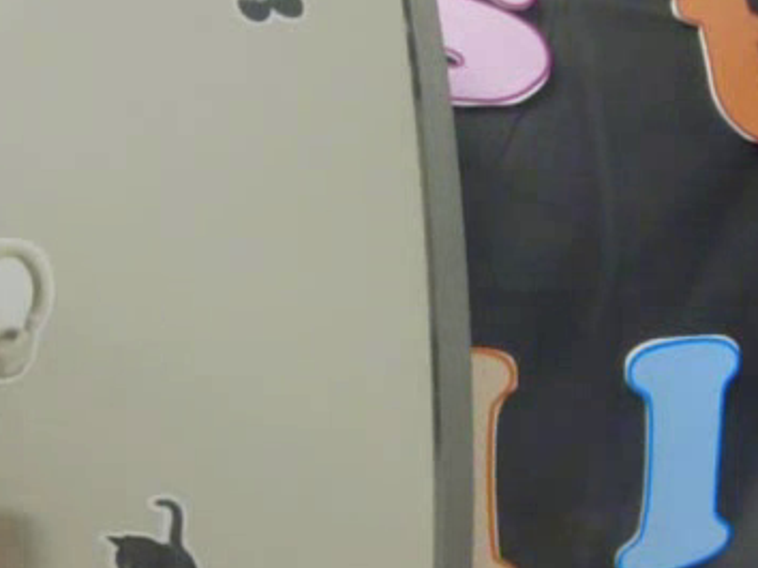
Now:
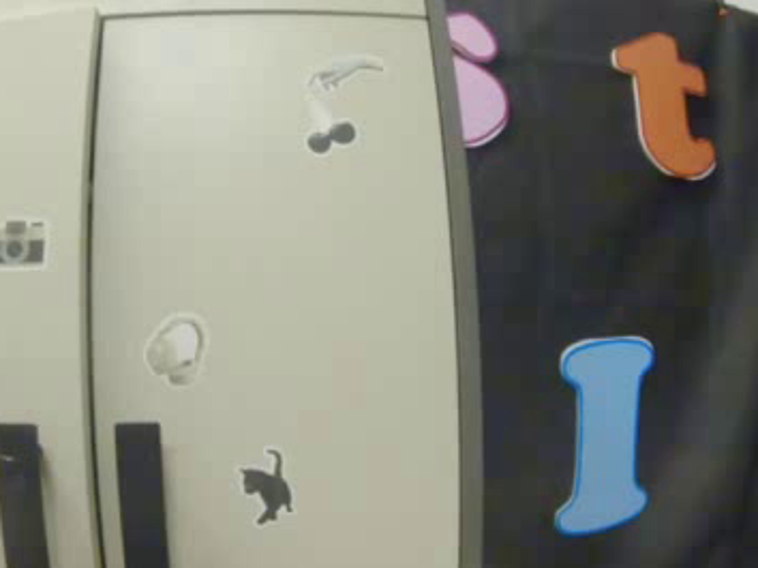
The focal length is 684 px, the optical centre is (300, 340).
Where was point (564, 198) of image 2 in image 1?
[624, 169]
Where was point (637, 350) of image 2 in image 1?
[719, 352]
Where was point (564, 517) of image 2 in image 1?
[627, 557]
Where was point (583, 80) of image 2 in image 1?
[640, 31]
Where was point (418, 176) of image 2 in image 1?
[381, 84]
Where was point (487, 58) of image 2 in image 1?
[520, 6]
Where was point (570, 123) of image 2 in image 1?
[628, 80]
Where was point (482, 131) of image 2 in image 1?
[516, 87]
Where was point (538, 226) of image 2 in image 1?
[596, 199]
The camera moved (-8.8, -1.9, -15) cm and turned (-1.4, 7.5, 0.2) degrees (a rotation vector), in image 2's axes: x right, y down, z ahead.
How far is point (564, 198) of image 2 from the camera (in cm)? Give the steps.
In image 1: (624, 169)
Lens distortion: too large to triangulate
Depth ≈ 88.2 cm
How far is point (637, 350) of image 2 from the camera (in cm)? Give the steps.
In image 1: (719, 352)
Lens distortion: too large to triangulate
Depth ≈ 90.1 cm
